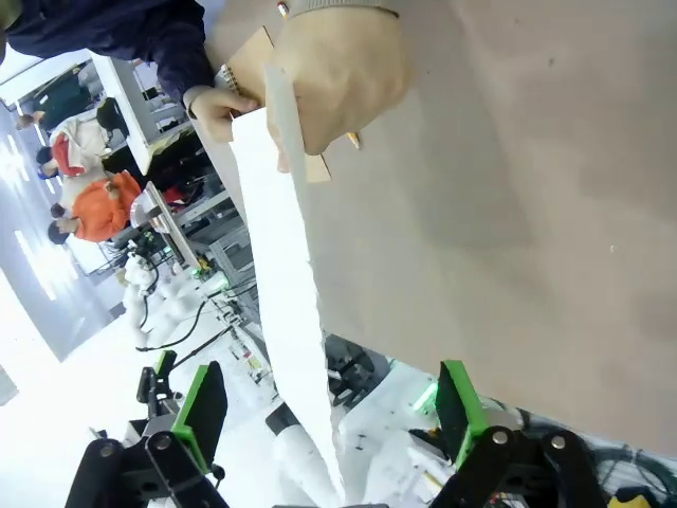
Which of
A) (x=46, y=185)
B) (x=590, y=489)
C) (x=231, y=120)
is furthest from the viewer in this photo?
(x=46, y=185)

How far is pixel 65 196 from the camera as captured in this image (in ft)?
9.690

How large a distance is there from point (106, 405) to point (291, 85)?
13.405ft

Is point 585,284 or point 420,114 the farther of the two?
point 420,114

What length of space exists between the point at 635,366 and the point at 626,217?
136mm

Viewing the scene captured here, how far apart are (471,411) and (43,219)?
601.5 centimetres

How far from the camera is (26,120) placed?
2.974 metres

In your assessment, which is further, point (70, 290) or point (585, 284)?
point (70, 290)

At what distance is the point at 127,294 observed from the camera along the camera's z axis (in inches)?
86.62

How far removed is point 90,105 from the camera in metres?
3.318

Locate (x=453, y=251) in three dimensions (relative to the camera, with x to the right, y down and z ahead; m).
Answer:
(0.110, -0.011, 0.357)

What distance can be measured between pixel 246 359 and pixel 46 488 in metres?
2.793

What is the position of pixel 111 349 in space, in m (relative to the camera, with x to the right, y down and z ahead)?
(-2.464, 0.939, 3.590)

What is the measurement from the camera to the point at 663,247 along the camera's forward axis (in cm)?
18.1

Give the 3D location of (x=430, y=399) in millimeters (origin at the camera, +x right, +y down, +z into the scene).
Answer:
(208, 311, 823)

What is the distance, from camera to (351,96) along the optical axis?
0.193 m

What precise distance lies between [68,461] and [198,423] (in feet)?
13.897

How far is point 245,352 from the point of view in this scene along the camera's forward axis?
272.2 cm

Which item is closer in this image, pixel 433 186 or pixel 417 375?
pixel 433 186

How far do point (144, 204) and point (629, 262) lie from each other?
2.428 meters

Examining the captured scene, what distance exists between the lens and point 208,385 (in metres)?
0.122

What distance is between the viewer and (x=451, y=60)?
0.239 metres

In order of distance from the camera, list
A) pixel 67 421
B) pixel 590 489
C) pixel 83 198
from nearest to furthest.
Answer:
1. pixel 590 489
2. pixel 83 198
3. pixel 67 421
